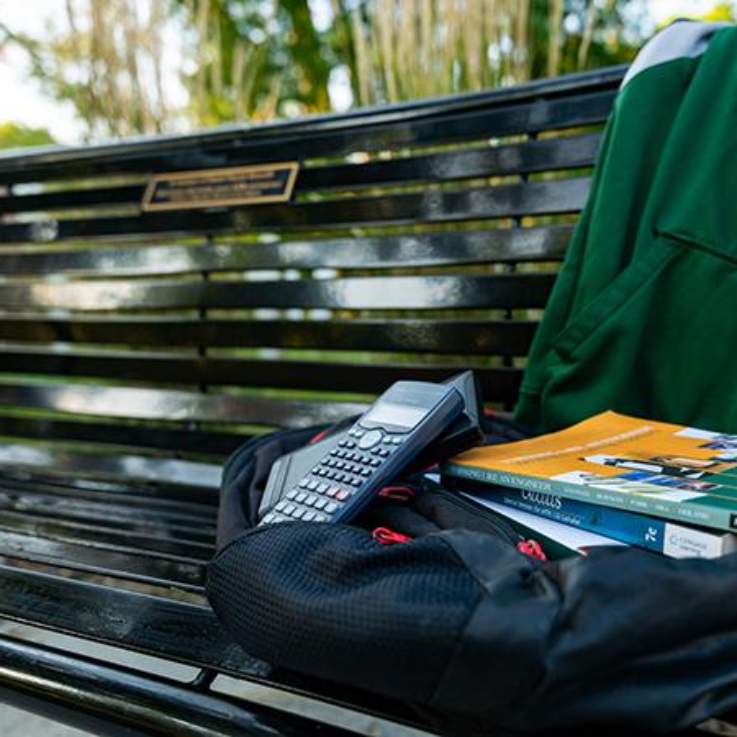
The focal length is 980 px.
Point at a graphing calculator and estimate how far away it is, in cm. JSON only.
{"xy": [372, 452], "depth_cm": 68.0}
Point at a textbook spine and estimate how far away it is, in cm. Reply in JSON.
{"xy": [634, 503], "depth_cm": 57.4}
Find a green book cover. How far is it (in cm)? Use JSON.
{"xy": [711, 477], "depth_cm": 61.4}
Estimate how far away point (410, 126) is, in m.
1.175
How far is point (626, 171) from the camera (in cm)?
91.0
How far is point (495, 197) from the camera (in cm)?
110.6
